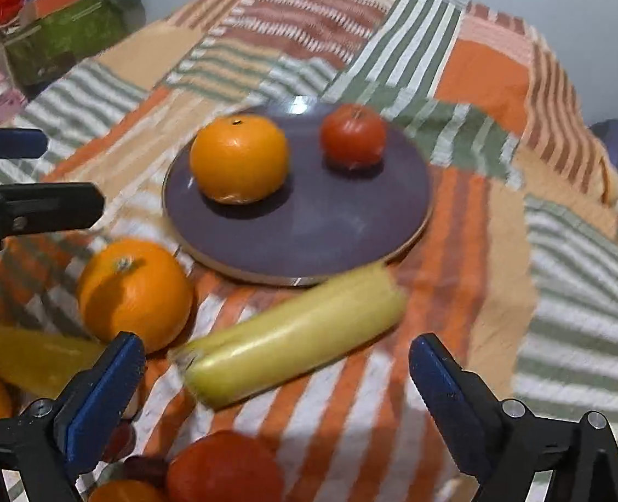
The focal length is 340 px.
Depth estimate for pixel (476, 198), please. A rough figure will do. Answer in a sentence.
It's about 0.24 m away.
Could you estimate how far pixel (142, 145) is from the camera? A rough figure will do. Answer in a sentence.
I'd say 0.29 m.
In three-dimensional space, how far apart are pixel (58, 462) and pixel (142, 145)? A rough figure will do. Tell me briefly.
Around 0.31 m.
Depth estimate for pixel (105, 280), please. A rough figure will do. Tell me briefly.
0.14 m.
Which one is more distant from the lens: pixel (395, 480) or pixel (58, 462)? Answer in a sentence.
That would be pixel (395, 480).
